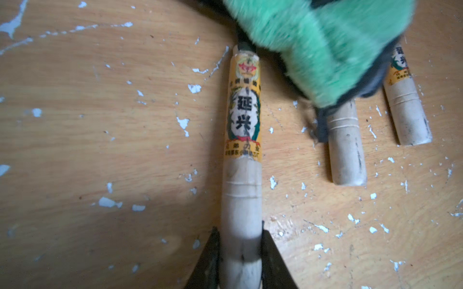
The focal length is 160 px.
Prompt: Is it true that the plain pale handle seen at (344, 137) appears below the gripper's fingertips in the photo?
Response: No.

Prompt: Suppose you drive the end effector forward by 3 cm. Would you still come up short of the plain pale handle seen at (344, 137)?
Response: Yes.

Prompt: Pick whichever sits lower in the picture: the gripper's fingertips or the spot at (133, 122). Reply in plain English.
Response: In the picture, the gripper's fingertips appear lower than the spot at (133, 122).

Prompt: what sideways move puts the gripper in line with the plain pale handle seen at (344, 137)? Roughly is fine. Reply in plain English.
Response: Lining my fingers up with the plain pale handle seen at (344, 137) takes a sideways move of 8 cm to the right.

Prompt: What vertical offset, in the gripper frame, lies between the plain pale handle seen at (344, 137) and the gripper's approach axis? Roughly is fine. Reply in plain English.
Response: Viewed through the wrist-mounted camera, the plain pale handle seen at (344, 137) is displaced vertically from the gripper's boresight by 4 cm up.

